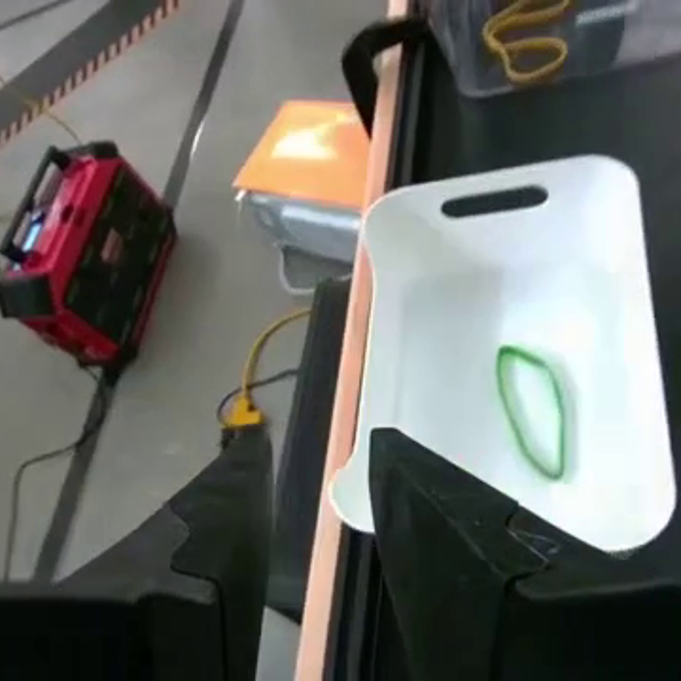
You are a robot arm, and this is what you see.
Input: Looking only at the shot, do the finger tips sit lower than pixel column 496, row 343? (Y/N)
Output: Y
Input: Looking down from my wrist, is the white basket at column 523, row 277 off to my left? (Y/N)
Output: N
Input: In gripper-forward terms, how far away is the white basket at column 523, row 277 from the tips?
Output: 263 millimetres
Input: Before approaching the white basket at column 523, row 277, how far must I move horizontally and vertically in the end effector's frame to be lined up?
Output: right 143 millimetres / down 31 millimetres
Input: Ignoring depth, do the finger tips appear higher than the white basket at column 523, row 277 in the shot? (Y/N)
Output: N
